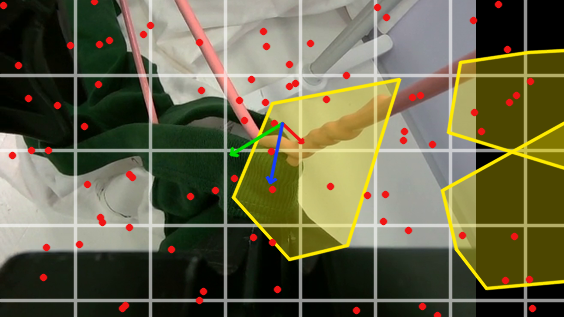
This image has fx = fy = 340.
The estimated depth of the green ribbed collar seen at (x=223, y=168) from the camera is 119 mm.
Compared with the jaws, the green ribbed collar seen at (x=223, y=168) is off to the left.
